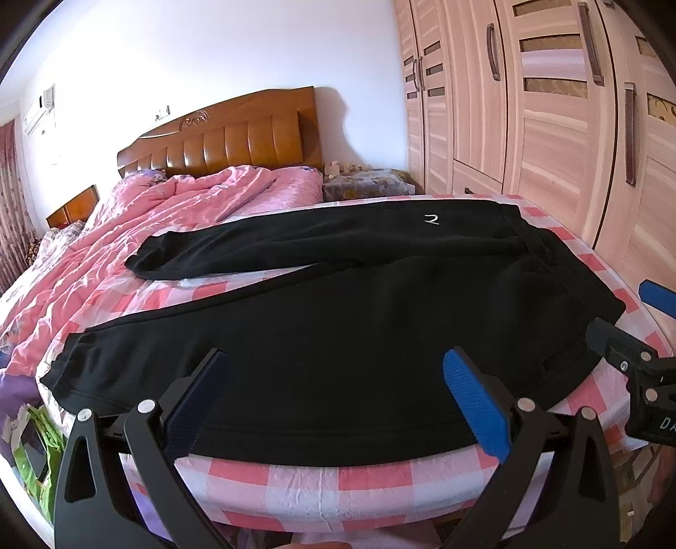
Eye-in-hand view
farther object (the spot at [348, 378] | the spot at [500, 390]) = the spot at [348, 378]
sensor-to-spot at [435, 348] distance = 23 cm
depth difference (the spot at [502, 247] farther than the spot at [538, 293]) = 8 cm
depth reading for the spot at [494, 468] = 14 cm
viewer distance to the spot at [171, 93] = 130 cm
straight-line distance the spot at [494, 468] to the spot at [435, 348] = 13 cm
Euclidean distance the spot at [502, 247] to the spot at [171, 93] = 224 cm
